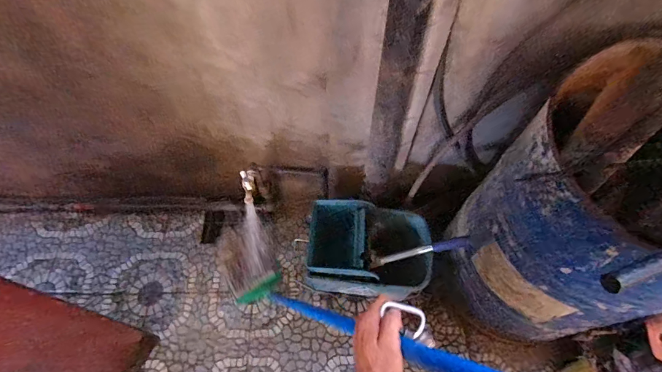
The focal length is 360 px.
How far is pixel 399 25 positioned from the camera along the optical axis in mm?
754

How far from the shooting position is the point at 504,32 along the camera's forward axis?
0.957 metres

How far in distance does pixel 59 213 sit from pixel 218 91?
991 millimetres

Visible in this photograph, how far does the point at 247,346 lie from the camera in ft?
4.326

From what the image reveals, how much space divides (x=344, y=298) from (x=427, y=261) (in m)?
0.400

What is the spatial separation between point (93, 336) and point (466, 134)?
140.9cm

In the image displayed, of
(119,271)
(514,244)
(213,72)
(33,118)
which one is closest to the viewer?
(514,244)

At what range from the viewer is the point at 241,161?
138.1cm

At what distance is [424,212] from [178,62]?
949mm

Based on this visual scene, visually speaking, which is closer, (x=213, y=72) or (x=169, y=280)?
(x=213, y=72)

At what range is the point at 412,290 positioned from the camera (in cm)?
115.8

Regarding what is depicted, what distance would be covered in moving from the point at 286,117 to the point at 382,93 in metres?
0.392

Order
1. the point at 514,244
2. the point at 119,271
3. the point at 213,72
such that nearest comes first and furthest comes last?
1. the point at 514,244
2. the point at 213,72
3. the point at 119,271

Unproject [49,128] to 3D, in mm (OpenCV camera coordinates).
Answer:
(-1025, -209, 1319)

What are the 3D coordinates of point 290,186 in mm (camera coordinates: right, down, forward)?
(-167, 1, 1503)

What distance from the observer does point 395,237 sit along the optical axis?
119.8 centimetres

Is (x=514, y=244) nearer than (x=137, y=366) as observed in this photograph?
Yes

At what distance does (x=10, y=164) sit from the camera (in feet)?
4.490

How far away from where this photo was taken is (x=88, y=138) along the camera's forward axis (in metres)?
1.379

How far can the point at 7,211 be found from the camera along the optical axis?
149.4 centimetres

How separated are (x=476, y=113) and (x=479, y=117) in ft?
0.072

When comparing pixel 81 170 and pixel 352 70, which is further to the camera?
pixel 81 170

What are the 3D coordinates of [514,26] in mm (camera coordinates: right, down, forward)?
(482, -421, 953)
